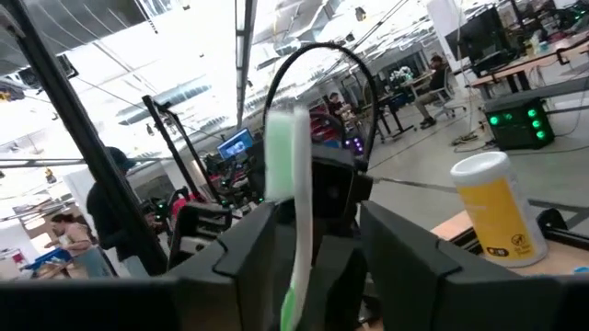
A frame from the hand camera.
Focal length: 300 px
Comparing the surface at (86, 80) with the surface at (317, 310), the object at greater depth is the surface at (86, 80).
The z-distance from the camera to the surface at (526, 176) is 8.5 ft.
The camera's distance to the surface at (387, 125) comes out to 19.8 ft.
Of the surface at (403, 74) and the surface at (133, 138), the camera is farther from the surface at (403, 74).
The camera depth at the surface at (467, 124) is 15.7 ft.
